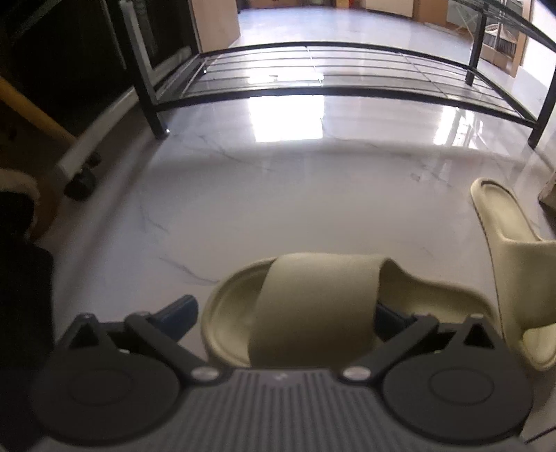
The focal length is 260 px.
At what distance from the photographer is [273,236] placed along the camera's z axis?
0.763 ft

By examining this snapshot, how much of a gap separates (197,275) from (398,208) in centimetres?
20.4

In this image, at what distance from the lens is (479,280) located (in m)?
0.189

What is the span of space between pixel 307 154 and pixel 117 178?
0.262 meters

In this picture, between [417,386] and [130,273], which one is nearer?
[417,386]

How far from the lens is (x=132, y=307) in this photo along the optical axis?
0.656 ft

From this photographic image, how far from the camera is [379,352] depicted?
6.9 centimetres

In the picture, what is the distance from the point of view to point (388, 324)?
10.8cm

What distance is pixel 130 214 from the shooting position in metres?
0.264

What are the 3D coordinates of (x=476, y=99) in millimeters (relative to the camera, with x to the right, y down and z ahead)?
(484, -341, 427)

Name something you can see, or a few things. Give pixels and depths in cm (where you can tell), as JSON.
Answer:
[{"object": "black metal shoe rack", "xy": [313, 80]}, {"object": "beige slide slipper", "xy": [313, 306], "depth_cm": 11.9}, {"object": "black fur-trimmed boot", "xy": [17, 216]}, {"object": "matching beige slipper", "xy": [511, 257]}]

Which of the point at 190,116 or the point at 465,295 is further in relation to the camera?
the point at 190,116

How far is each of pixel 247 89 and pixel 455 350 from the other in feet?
1.182

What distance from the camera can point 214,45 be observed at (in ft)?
1.974

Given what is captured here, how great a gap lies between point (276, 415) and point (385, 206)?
237 mm

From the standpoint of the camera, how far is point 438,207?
0.240 metres

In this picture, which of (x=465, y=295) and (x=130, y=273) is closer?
(x=465, y=295)

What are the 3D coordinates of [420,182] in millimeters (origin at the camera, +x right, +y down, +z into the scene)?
(162, -64, 262)
